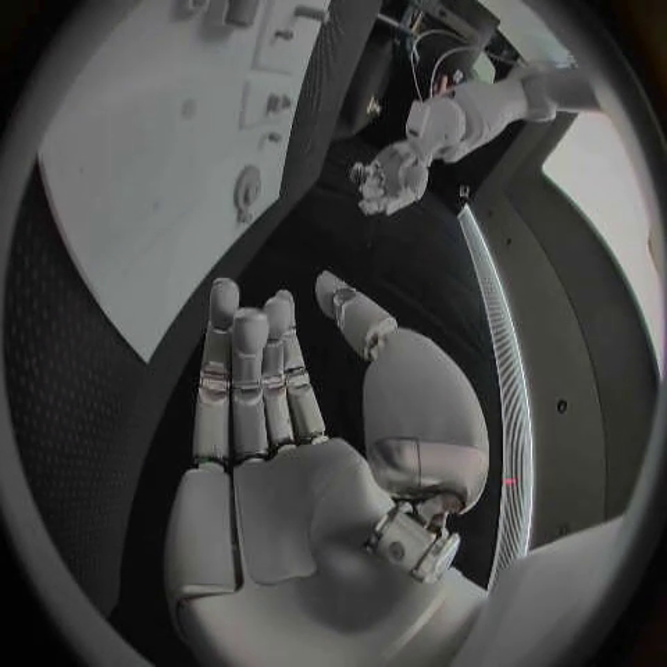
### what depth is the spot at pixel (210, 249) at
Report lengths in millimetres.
~239 millimetres

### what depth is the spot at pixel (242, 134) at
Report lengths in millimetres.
~179 millimetres

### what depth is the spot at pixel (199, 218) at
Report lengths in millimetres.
~185 millimetres

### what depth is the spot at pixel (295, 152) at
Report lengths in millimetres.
~371 millimetres

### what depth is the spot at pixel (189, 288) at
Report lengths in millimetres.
~223 millimetres

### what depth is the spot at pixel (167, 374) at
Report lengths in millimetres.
~230 millimetres

